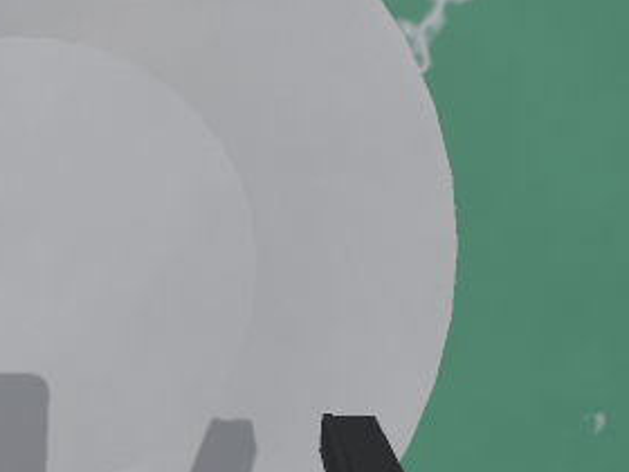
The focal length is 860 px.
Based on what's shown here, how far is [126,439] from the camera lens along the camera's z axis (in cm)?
17.7

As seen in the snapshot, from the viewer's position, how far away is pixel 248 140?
17.3 centimetres

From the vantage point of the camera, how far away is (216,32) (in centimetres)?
16.3

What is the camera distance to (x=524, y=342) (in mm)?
215

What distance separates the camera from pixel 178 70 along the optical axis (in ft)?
0.545

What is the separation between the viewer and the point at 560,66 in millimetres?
204

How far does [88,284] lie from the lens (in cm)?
16.8
